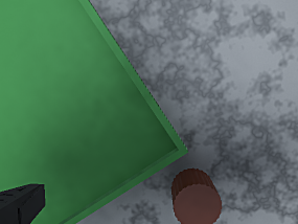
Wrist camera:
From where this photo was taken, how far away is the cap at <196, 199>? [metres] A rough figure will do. 0.15
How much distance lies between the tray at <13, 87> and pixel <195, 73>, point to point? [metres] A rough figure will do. 0.10
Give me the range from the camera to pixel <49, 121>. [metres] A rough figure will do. 0.17
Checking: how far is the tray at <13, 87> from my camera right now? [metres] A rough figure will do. 0.17
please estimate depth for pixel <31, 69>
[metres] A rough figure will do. 0.17
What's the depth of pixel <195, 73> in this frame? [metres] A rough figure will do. 0.17
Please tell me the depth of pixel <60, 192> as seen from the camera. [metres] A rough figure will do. 0.18
